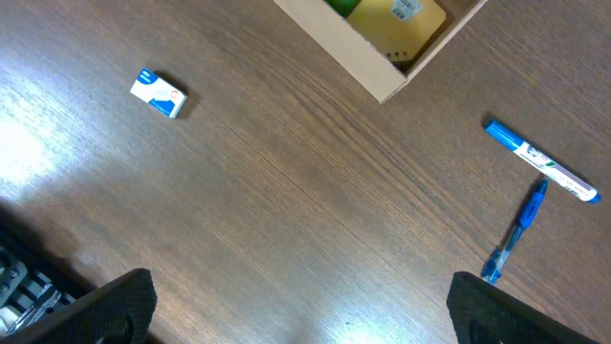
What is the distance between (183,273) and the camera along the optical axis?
1.170 feet

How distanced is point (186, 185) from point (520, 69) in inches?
15.26

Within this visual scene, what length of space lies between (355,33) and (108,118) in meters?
0.288

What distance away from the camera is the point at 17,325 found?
341 millimetres

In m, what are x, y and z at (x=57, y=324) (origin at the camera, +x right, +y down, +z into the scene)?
(-0.048, 0.030, 0.060)

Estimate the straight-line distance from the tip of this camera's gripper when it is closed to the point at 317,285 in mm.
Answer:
273

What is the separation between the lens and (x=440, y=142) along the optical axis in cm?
33.7

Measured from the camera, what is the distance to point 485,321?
0.077m

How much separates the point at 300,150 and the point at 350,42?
0.126 meters

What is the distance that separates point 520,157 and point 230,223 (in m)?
0.328

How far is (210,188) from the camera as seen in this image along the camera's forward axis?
0.350m

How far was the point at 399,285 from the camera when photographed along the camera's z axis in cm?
34.7

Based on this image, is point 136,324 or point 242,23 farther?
point 242,23

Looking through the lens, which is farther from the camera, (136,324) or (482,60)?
(482,60)

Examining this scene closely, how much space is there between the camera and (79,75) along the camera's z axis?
1.144 ft

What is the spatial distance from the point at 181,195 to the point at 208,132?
0.256ft

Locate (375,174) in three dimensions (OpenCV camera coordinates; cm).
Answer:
(8.0, 0.3, 34.1)

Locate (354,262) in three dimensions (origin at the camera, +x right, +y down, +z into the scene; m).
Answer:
(0.058, 0.102, 0.348)

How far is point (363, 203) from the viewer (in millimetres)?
344

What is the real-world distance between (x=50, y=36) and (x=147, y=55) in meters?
0.115

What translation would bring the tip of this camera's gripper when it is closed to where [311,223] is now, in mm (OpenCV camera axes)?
(10, 23, 252)

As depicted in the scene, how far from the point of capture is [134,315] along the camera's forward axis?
8.4cm

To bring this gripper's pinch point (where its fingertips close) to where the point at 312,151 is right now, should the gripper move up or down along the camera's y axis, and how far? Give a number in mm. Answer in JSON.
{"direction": "up", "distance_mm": 57}

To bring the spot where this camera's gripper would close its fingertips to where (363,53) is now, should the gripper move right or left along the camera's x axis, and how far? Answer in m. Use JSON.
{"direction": "right", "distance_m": 0.051}

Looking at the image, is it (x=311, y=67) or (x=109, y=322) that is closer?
(x=109, y=322)
